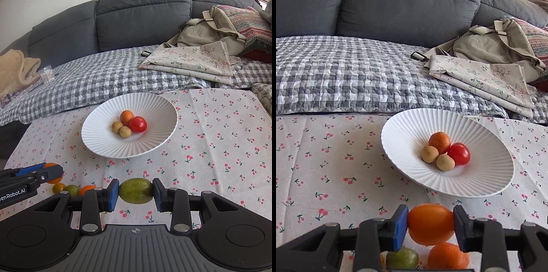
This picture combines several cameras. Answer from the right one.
- Please identify which of the white ribbed bowl located at 493,178 and the green fruit located at 402,258 is nearest the camera.
1) the white ribbed bowl
2) the green fruit
- 2
- which one closer to camera, the red tomato located at 459,153 or the small orange fruit located at 447,256?
1) the red tomato
2) the small orange fruit
- 2
- Jaw opening for the red tomato located at 459,153?
1) 4.0 cm
2) 2.6 cm
3) 9.8 cm
4) 6.2 cm
- 1
